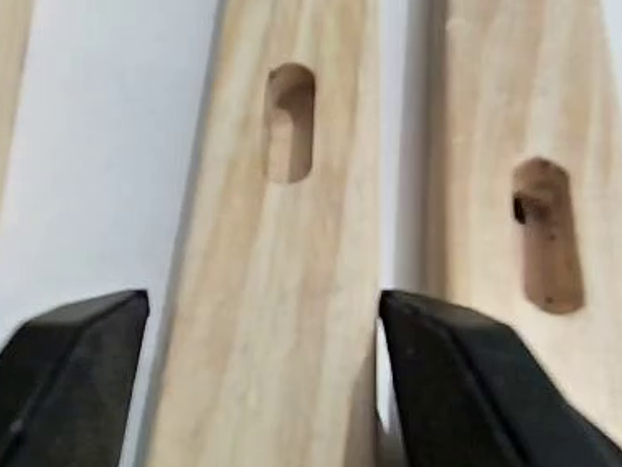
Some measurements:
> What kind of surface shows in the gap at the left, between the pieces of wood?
A plain, pale whitish surface shows in the gap.
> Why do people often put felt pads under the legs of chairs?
The pads keep the legs from scratching the floor and make the chairs quieter to move.
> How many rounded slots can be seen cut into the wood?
Two slots
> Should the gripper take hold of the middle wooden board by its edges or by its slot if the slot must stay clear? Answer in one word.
Edges
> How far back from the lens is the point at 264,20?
About 126 mm.
